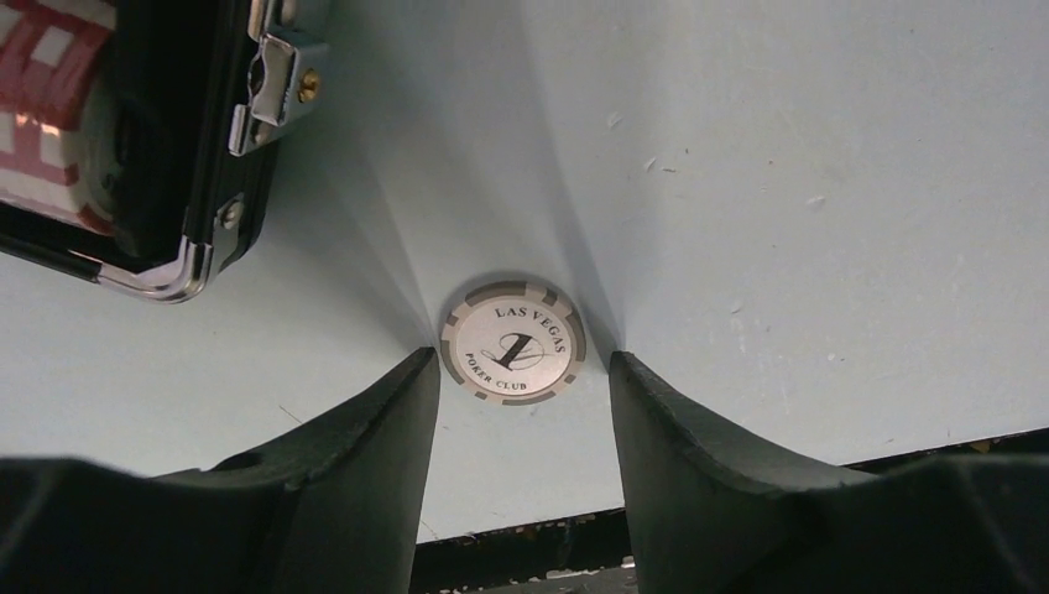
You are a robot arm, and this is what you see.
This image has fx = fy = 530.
The distance from the camera to the grey-and-white chip is 14.5 cm.
To grasp the grey-and-white chip, the gripper must open about 4.0 cm.
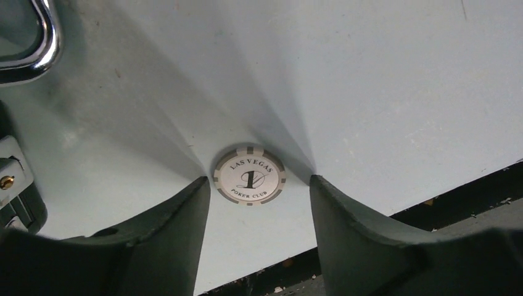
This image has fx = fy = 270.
The distance from the camera to the white chip seen at 249,172 is 14.8 cm.
To grasp the white chip seen at 249,172, the gripper must open about 4.0 cm.
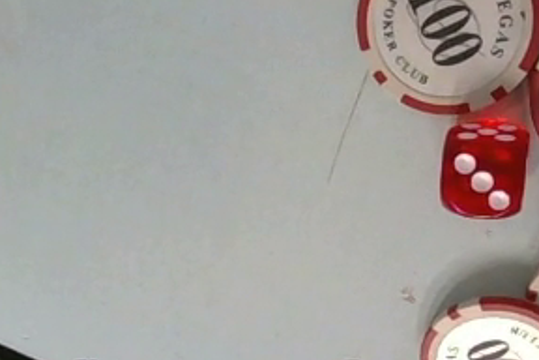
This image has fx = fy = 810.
The distance from the camera to the red die is 17.0 cm.
To grasp the red die, the gripper must open about 1.7 cm.
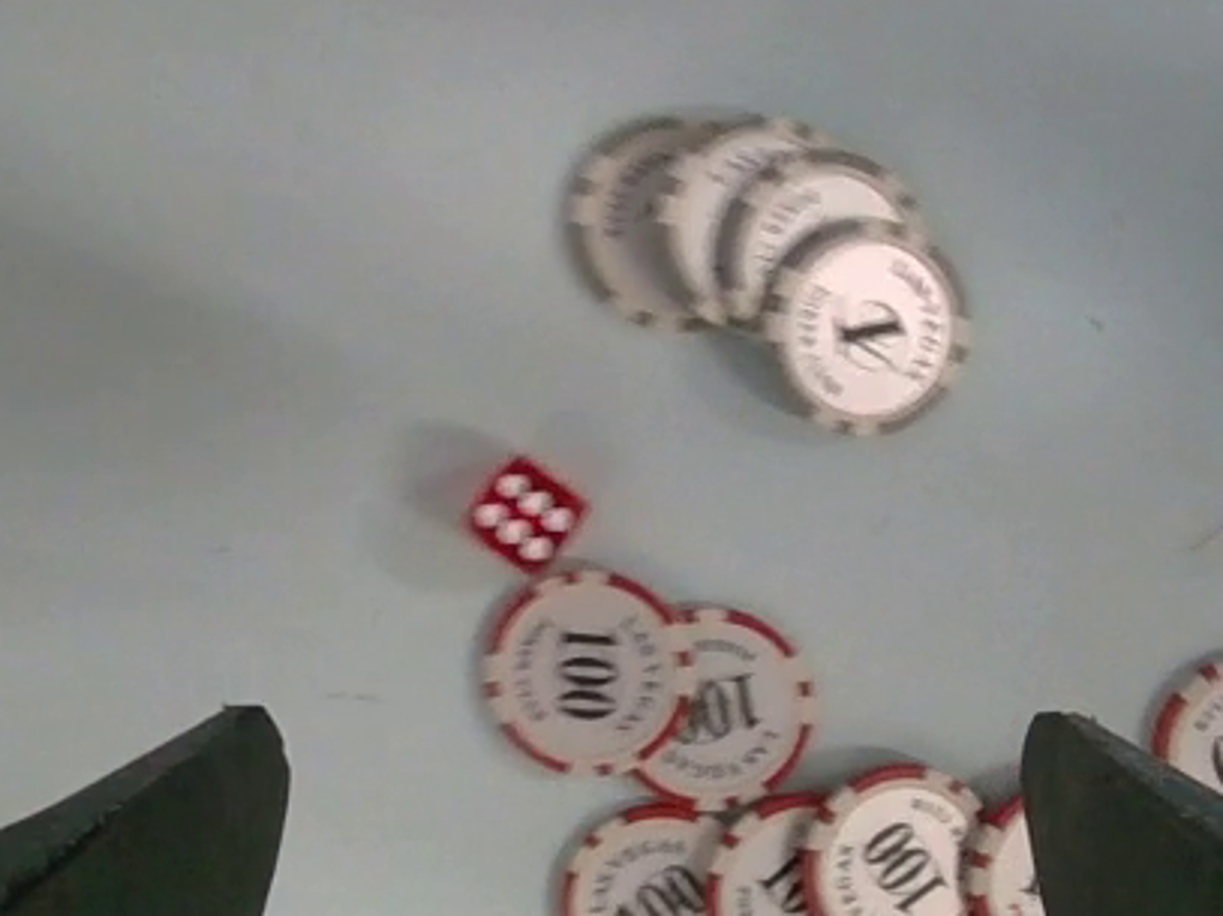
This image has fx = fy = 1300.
The distance from the camera to the red die seen at 524,518 is 23.5 cm.
